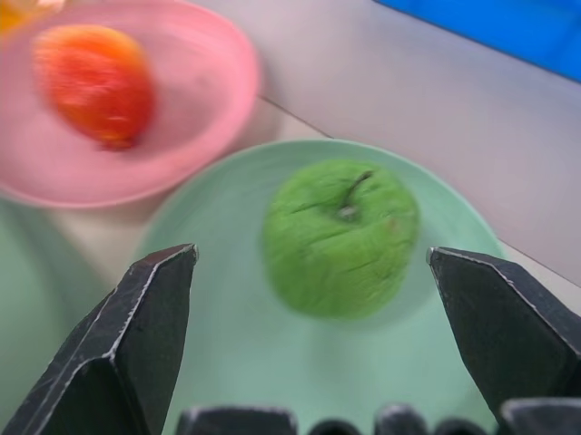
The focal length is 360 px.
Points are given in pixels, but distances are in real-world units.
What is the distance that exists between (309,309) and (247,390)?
5.1 cm

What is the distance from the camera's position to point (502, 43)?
0.302 meters

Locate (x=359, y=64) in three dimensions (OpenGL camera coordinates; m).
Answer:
(0.061, 0.128, -0.301)

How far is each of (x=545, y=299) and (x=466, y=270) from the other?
0.76 inches

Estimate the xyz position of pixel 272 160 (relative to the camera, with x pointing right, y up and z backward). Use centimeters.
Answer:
(-0.8, 3.4, -22.1)

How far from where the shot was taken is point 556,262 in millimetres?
218

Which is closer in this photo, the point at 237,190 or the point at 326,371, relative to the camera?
the point at 326,371

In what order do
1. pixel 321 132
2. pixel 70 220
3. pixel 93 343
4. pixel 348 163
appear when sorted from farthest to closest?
pixel 321 132 > pixel 70 220 > pixel 348 163 > pixel 93 343

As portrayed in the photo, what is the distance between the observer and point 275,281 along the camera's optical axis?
0.529 ft

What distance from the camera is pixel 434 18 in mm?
320

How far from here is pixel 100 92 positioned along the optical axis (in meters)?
0.200

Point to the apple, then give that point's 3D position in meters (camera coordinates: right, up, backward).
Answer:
(340,236), at (0.022, -0.008, -0.144)

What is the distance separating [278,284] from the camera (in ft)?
0.524

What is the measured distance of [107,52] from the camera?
200 millimetres

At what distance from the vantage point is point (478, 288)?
0.080 meters

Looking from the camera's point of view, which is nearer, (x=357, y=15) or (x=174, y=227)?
(x=174, y=227)

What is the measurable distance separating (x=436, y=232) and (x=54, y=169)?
0.235 m

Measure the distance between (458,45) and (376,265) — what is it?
10.76 inches
